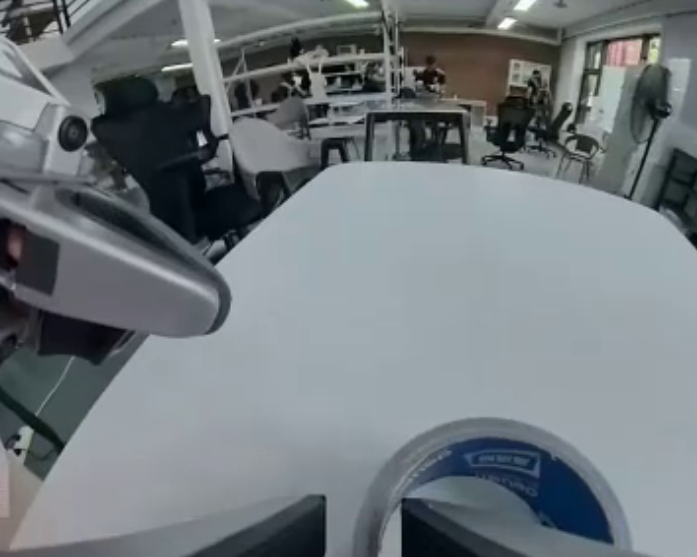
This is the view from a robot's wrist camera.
Operator: For this image, is the camera closer to pixel (489,227) or not, when compared with pixel (369,433)? Return a boolean.
Robot: False
Operator: distance from camera to pixel (575,288)? Give it in cm. A rough figure will do.
Robot: 24 cm
Operator: How far away from the viewer does pixel (256,416) sit? Give it in cm. A rough figure will do.
Robot: 17 cm
Operator: How far apart are pixel (575,288) and pixel (256,416) in real space, point to point? Give it in cm. A rough figure will do.
Robot: 29 cm
Operator: Pixel (367,432) is how far from the camera? Give it in cm. A rough figure will do.
Robot: 15 cm
